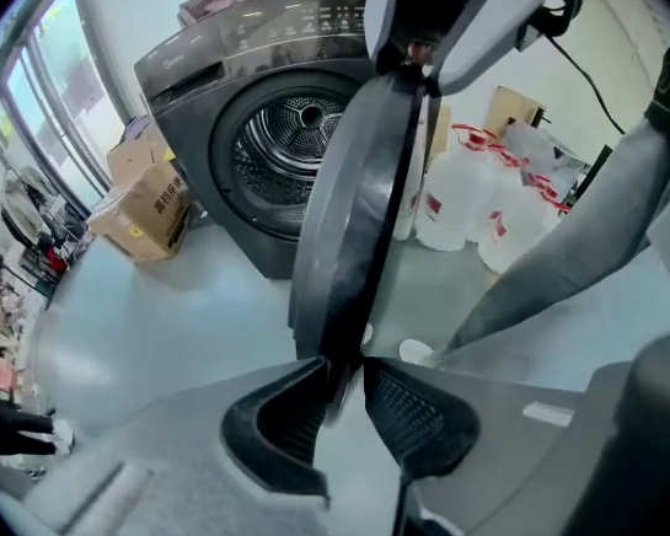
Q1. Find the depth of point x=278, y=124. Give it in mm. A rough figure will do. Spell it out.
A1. Three hundred fifty-four millimetres.

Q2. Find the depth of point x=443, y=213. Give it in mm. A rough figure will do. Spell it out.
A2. Seven hundred one millimetres.

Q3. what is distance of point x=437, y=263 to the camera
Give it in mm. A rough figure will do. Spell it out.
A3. Eight hundred ten millimetres.

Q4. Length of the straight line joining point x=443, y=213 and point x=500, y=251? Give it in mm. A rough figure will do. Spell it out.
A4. Three hundred ninety-three millimetres.

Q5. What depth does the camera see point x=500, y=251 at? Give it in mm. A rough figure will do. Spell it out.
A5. Seven hundred twenty-four millimetres.

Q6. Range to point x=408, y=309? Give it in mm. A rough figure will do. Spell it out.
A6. Seven hundred eighteen millimetres.

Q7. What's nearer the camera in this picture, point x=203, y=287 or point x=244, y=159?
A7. Point x=244, y=159.

